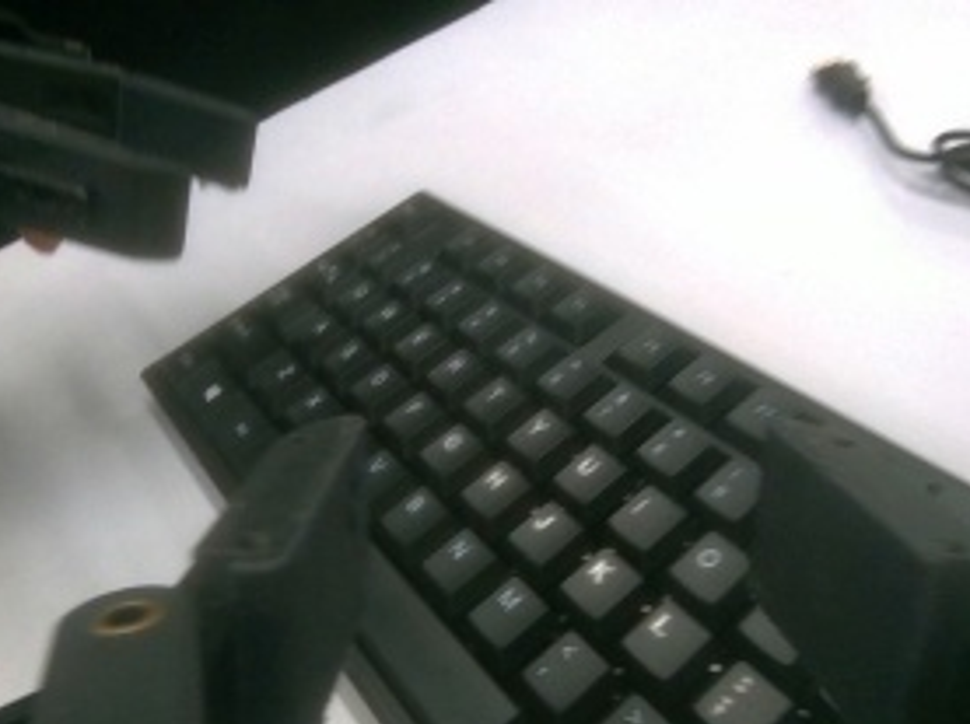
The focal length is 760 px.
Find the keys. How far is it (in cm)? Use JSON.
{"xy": [558, 508], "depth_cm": 18.1}
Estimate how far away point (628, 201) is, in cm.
30.0
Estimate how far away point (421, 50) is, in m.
0.445
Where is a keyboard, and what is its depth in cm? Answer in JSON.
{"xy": [523, 403], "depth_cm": 20.6}
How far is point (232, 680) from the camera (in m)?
0.069
